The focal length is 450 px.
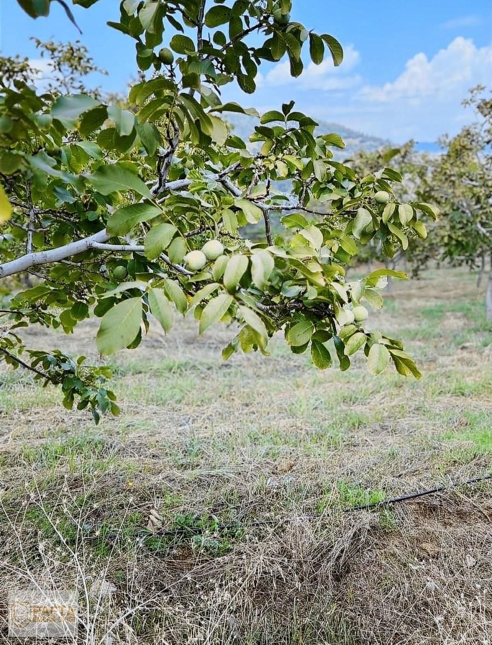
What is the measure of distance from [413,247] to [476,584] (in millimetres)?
6335

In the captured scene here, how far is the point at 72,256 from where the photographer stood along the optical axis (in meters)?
1.09

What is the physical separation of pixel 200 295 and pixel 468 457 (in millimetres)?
2253

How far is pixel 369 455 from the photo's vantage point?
2.51 metres

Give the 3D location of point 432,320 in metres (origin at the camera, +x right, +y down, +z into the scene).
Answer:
(2.98, -0.03, 7.23)

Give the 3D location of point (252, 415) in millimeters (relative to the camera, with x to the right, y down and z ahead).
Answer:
(44, 653, 3188)

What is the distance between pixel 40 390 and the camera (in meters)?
3.41

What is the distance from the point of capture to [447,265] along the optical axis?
19578 millimetres

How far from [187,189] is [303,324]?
1.71ft

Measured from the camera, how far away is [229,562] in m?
1.73

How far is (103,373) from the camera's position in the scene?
6.26 feet

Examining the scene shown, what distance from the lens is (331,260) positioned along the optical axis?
0.98 m

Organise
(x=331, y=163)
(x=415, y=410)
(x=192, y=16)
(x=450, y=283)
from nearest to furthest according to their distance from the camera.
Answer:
(x=192, y=16), (x=331, y=163), (x=415, y=410), (x=450, y=283)

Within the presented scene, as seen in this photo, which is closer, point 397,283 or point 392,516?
point 392,516

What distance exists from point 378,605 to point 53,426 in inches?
83.6

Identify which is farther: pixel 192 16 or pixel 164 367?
pixel 164 367

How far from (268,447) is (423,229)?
5.98 feet

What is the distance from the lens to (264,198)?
112 centimetres

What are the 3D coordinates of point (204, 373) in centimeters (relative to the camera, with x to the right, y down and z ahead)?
(-40, 48, 427)

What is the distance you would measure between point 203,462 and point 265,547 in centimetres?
76

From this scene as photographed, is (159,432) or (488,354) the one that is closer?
(159,432)

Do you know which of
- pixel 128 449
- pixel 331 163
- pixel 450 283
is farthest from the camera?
pixel 450 283

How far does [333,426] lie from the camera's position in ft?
9.62
